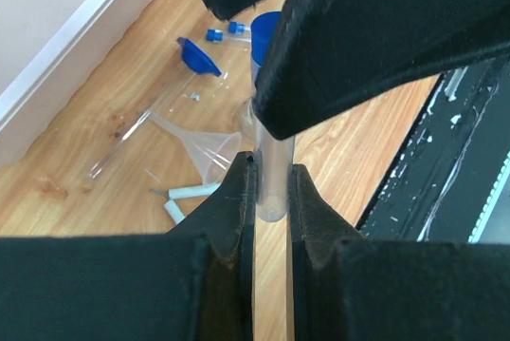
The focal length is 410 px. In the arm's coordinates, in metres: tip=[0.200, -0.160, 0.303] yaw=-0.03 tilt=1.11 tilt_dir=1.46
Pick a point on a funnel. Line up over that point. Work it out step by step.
Funnel: pixel (210, 146)
Going straight down, the gripper lands at: (273, 168)
Error right in the picture: about -0.024 m
Error up in the picture: about 0.048 m
Picture right, in the arm's axes = (cos(yaw), sin(yaw)) = (cos(-0.03), sin(-0.03)) = (1.000, -0.030)
Picture up, in the arm's axes = (-sin(yaw), cos(yaw)) = (0.030, 1.000)
Move = error right * picture right + error up * picture up = -0.024 * (1.000, -0.030) + 0.048 * (0.030, 1.000) = (-0.023, 0.049) m
New position = tip + move = (0.200, -0.160) + (-0.023, 0.049) = (0.177, -0.111) m
Distance to move = sqrt((-0.023)^2 + 0.049^2) = 0.054 m
Lined up before moving (within 0.02 m)? 0.054 >= 0.02, so no
